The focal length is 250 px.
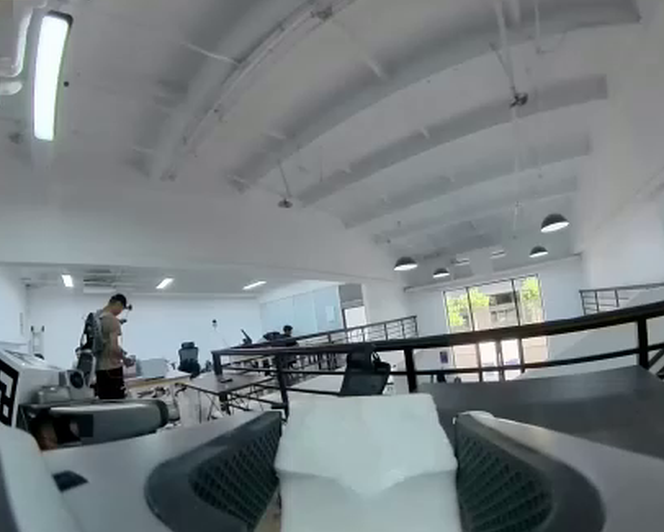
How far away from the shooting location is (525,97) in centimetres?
165.1

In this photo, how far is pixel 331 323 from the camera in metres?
6.388

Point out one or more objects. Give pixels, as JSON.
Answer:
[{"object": "tissue", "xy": [363, 527]}]

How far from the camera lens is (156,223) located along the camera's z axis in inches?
129.17

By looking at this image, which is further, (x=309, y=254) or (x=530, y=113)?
(x=309, y=254)

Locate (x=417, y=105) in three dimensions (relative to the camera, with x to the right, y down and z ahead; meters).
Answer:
(1.083, -2.213, 2.982)

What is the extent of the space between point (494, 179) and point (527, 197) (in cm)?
154.0

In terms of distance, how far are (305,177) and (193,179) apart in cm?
190.4

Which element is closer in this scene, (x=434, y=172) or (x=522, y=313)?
(x=434, y=172)

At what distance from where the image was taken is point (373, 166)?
422.7 centimetres

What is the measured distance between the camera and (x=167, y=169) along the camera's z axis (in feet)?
10.276

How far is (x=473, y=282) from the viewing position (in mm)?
6638

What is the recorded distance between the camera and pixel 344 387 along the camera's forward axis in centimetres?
165.0

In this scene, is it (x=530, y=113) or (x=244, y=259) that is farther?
(x=244, y=259)

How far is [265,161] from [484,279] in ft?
21.443

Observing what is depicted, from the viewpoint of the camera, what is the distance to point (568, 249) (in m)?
5.354

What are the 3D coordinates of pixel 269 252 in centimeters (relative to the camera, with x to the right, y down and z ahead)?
(-116.6, -25.1, 461.7)

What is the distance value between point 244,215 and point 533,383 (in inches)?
179.74
